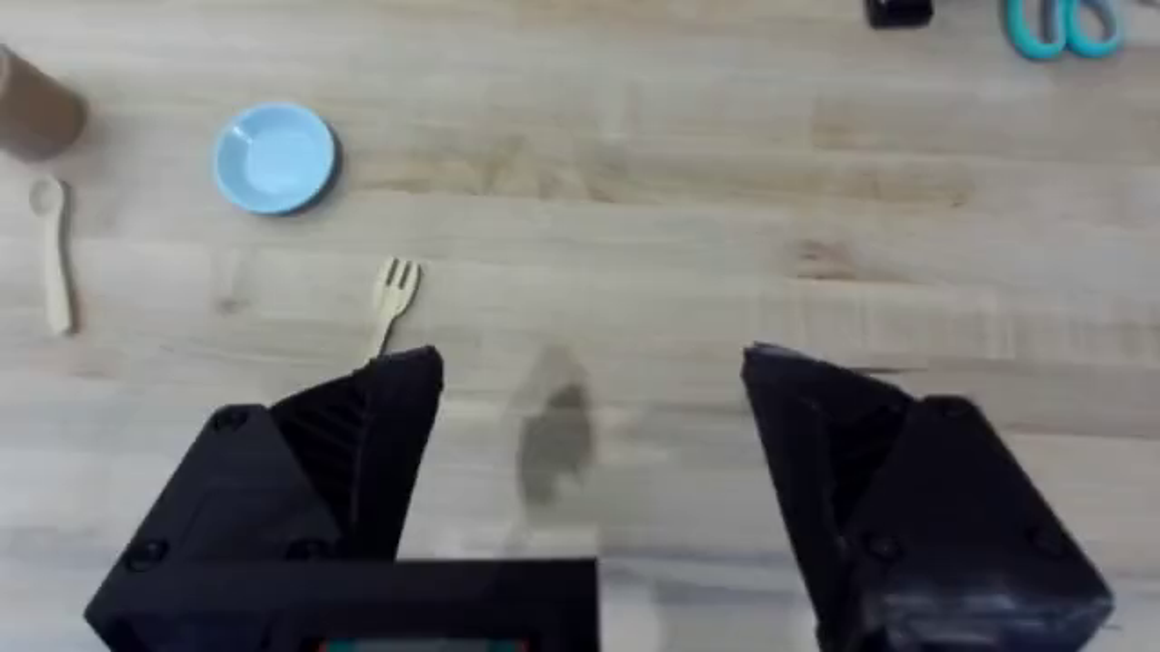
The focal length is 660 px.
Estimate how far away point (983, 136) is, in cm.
44.5
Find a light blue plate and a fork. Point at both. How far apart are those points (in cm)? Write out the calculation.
Light blue plate: at (276, 156), depth ~ 44.1 cm
Fork: at (401, 272), depth ~ 42.7 cm
Offset in the image plane ~ 11.7 cm
Depth offset = 44.1 - 42.7 = 1.4 cm
Straight-line distance = sqrt(offset in the image plane**2 + depth offset**2) = sqrt(11.7**2 + 1.4**2) = 11.8 cm
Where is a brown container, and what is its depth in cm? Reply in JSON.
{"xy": [42, 107], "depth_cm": 42.1}
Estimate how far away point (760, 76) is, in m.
0.454
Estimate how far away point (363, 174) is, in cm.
44.2
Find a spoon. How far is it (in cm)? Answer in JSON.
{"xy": [49, 192], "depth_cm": 44.1}
